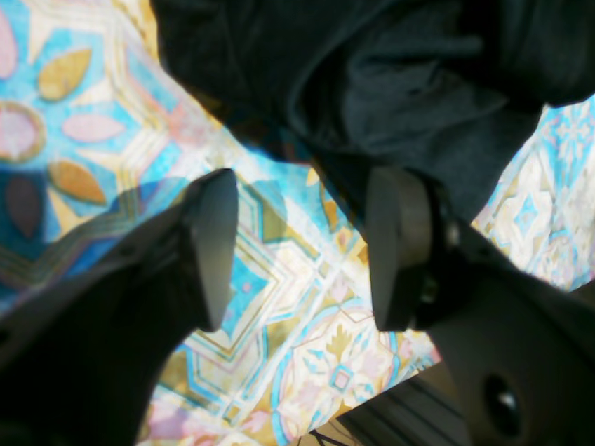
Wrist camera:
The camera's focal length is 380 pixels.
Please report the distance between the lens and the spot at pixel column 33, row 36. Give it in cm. The spot at pixel column 33, row 36 is at a depth of 10.9 cm.
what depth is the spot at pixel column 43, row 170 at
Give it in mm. The range from the camera to the spot at pixel column 43, row 170 is 118 mm.
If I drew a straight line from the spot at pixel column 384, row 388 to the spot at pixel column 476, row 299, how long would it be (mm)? Straight-line distance, the spot at pixel column 384, row 388 to the spot at pixel column 476, row 299: 167 mm.
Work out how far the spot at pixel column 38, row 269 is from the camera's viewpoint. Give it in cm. From where the picture was taken, the spot at pixel column 38, row 269 is about 12.2 cm away.
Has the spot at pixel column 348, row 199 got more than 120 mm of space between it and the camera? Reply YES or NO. YES
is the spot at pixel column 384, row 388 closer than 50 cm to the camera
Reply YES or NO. YES
